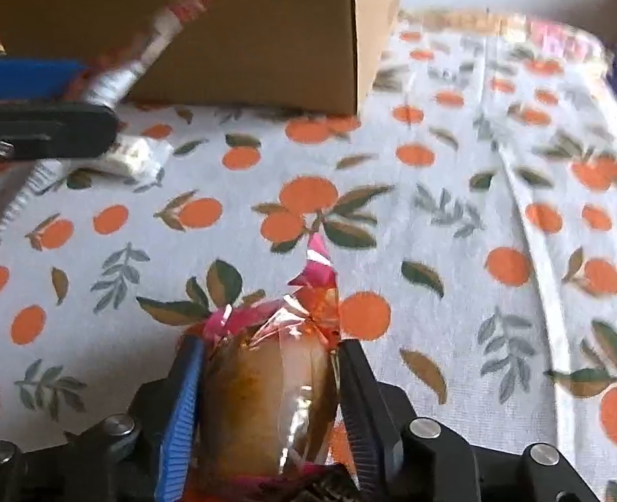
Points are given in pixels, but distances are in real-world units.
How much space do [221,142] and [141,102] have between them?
0.09 m

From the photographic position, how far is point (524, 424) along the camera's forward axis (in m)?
0.12

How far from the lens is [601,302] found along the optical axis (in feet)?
0.46

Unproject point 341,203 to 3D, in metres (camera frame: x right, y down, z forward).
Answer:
(0.015, -0.021, 0.186)

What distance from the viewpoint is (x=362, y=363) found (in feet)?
0.33

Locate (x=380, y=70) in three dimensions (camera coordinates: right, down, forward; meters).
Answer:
(0.053, -0.128, 0.270)

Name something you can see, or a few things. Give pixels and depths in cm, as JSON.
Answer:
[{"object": "orange-print cloth", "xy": [448, 216], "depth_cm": 17.6}, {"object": "red-wrapped brown snack", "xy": [268, 415], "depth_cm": 8.8}]

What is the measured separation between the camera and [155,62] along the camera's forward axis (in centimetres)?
23.3

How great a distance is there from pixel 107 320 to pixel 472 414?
0.465 feet

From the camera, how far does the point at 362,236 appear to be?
0.17 m

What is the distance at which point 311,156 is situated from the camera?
0.21 meters

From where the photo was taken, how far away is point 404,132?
219 millimetres

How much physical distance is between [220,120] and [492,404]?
21.2cm

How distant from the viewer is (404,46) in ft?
0.98

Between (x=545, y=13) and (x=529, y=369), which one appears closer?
(x=529, y=369)

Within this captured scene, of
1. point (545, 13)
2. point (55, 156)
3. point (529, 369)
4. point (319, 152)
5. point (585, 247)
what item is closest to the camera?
point (55, 156)

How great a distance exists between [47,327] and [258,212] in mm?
109

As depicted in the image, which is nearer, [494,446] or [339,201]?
[494,446]
